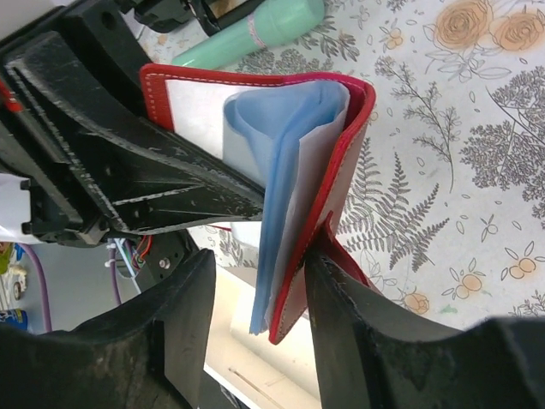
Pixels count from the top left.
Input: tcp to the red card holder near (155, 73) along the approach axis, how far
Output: 53 millimetres
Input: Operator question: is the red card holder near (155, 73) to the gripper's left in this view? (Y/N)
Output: Y
